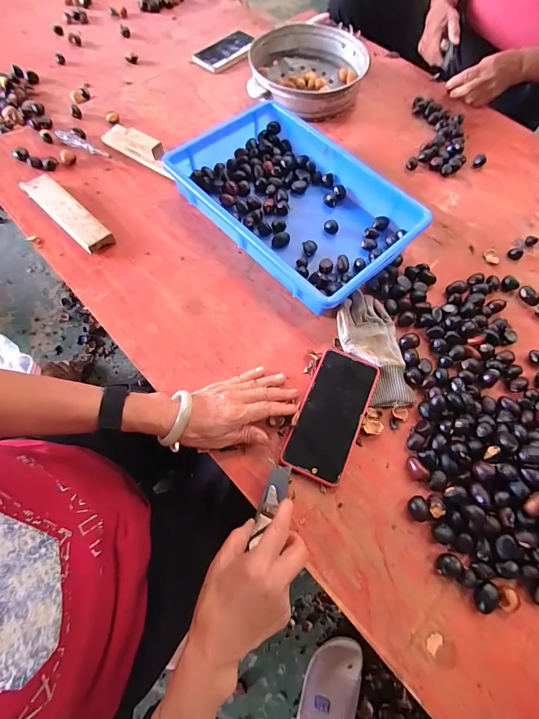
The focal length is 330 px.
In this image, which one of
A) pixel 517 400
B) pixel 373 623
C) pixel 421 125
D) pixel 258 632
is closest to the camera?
pixel 258 632

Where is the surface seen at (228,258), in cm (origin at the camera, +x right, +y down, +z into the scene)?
(-6.5, -16.1, 53.2)

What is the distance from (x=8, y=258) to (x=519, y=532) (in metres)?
1.37

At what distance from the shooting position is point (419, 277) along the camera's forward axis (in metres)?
0.52

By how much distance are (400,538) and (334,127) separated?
75.5 centimetres

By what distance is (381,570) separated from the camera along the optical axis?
367mm

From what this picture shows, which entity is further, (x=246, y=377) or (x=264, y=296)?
(x=264, y=296)

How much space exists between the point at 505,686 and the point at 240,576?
0.30 metres

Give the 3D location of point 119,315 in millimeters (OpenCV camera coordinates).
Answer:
(-215, -63, 475)

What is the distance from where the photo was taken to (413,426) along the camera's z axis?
1.418 feet

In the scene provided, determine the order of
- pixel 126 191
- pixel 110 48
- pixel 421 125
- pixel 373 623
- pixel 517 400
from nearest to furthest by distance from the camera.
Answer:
pixel 373 623, pixel 517 400, pixel 126 191, pixel 421 125, pixel 110 48

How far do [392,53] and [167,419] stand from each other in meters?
1.02

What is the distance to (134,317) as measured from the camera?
47.5 centimetres

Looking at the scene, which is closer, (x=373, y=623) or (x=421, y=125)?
(x=373, y=623)

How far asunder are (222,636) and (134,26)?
1372 mm

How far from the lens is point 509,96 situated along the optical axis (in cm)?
76.1

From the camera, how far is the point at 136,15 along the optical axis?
0.95 metres

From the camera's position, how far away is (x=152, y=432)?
1.213ft

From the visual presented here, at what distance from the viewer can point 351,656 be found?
0.63m

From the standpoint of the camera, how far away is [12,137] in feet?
2.08

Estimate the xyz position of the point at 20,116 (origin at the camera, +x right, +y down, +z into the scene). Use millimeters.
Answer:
(-523, -512, 698)

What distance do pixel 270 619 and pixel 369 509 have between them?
6.44 inches

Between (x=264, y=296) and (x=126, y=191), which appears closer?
(x=264, y=296)
